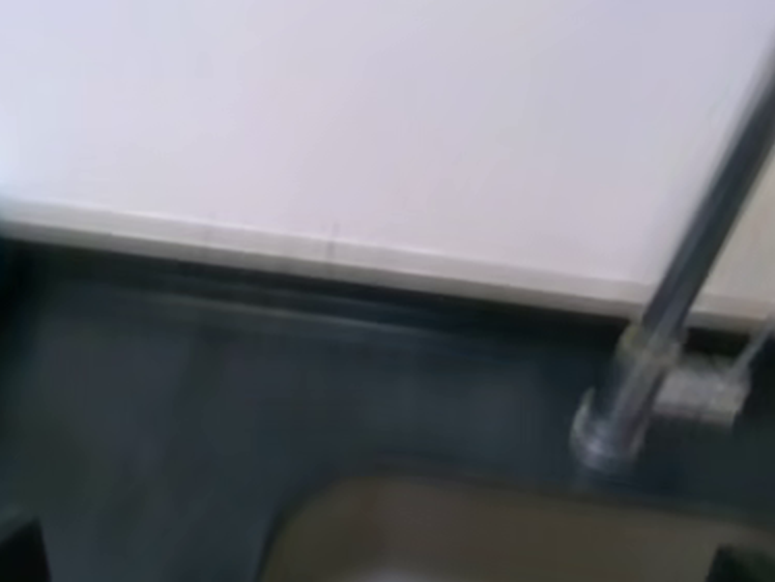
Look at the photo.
How far forward must the end effector still travel before its fingertips draw level with the faucet in inches?
11.4
can u tell if the faucet is left or right of gripper
right
